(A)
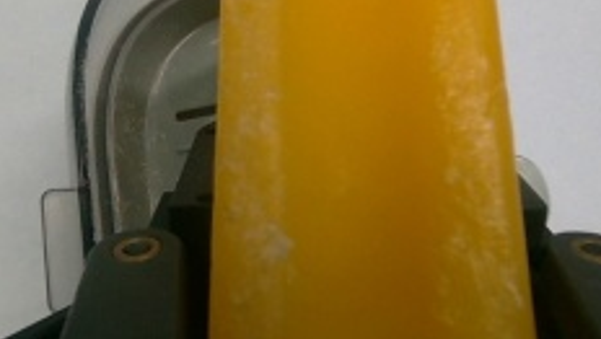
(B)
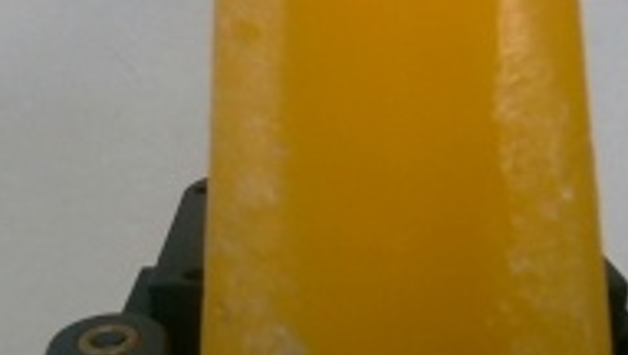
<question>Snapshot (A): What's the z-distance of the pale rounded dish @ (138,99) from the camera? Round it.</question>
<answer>The camera is 13 cm from the pale rounded dish @ (138,99).</answer>
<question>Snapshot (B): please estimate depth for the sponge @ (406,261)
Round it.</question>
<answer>Estimated at 7 cm.</answer>
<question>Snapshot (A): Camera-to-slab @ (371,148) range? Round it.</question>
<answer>7 cm, roughly.</answer>
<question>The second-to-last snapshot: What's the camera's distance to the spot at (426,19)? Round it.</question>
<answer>Its depth is about 8 cm.</answer>
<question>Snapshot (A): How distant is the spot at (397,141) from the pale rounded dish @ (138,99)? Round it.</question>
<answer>My estimate is 8 cm.</answer>
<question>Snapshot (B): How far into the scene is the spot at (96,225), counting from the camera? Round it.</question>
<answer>The depth is 15 cm.</answer>
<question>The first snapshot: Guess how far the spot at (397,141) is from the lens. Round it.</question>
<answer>7 cm or so.</answer>
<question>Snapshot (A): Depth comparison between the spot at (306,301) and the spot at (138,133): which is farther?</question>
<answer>The farther one is the spot at (138,133).</answer>
